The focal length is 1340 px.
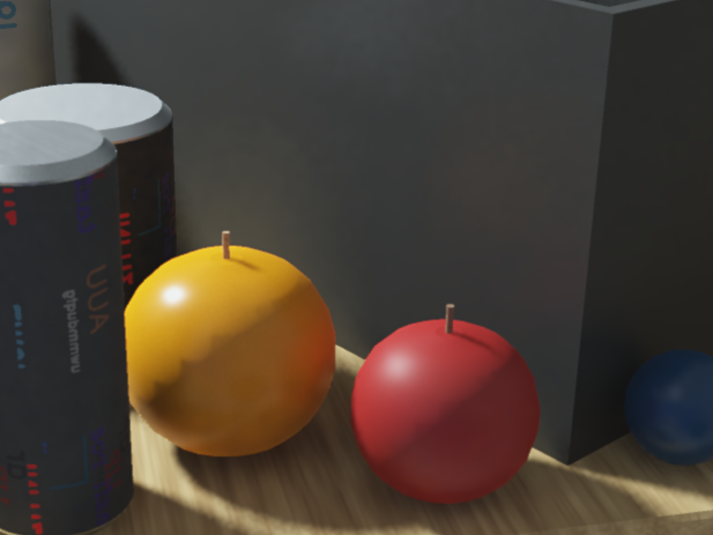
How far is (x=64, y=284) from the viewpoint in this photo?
409mm

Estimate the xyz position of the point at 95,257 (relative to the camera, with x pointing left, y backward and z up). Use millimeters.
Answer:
(81, -413, 3)

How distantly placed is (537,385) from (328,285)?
0.118 m

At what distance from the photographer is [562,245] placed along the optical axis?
47.5 centimetres

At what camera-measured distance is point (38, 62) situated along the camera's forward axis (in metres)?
0.658

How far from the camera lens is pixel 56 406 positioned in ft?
1.389

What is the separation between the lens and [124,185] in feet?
1.685

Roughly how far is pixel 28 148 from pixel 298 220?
0.631ft

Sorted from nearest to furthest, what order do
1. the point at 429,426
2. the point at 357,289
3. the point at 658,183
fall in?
the point at 429,426 → the point at 658,183 → the point at 357,289

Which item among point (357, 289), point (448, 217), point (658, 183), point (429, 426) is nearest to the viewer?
point (429, 426)

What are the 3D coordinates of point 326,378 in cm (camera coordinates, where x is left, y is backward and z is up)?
(1.1, -48.6, -4.0)

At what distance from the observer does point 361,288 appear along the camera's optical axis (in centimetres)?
56.5

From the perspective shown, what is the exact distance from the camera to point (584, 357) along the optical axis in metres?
0.485

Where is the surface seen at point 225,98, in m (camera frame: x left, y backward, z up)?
(0.059, -0.602, 0.076)

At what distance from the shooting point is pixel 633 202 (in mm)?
476

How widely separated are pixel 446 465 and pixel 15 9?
333 mm

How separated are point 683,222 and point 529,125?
0.076m

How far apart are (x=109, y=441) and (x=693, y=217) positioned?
0.761 ft

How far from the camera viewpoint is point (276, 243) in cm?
60.1

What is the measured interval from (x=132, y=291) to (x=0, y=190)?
144 mm

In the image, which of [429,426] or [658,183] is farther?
[658,183]
